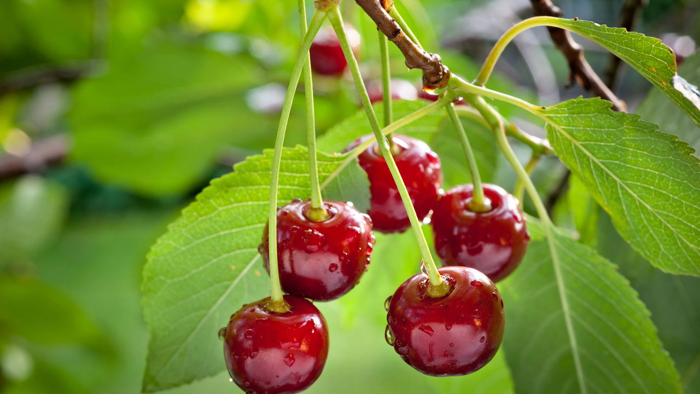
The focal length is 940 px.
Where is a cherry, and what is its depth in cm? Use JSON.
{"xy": [447, 322], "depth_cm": 16.9}
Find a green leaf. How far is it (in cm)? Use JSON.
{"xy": [219, 262], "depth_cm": 20.6}
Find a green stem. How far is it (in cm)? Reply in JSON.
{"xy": [278, 157], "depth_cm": 17.8}
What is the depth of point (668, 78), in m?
0.179
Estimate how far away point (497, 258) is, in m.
0.200
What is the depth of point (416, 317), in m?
0.170
